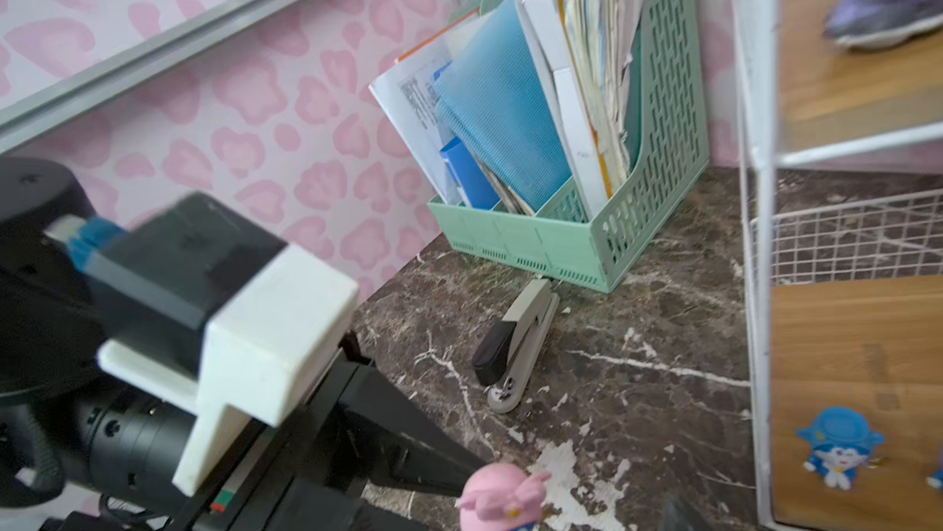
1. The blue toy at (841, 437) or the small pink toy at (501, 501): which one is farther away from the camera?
blue toy
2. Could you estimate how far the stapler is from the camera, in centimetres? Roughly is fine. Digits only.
38
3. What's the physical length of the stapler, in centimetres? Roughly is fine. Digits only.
14
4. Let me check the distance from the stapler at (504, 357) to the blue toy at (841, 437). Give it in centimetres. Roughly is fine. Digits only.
25
